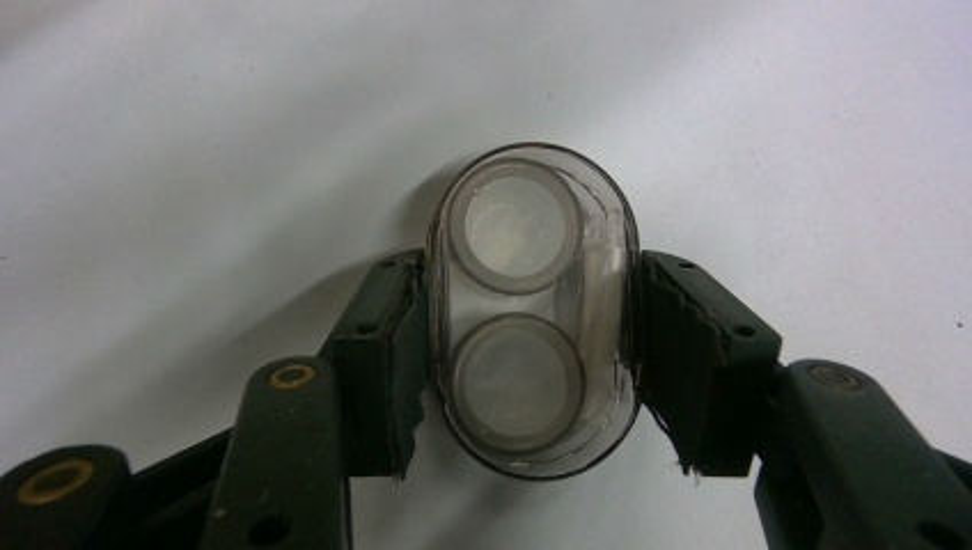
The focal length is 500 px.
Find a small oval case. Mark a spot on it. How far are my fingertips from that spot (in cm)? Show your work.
Where the fingertips would meet: pixel (528, 308), depth ≈ 11.4 cm
Small oval case: pixel (532, 310), depth ≈ 8.5 cm
Forward = object depth − fingertip depth = 8.5 − 11.4 = -2.9 cm
Right of the fingertips ≈ -0.2 cm
Down from the fingertips ≈ -0.1 cm
Total distance = √(forward² + right² + down²) = √((-2.9)² + (-0.2)² + (-0.1)²) = 2.9 cm
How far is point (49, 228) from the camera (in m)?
0.101
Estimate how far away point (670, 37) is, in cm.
12.1
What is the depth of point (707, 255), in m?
0.117
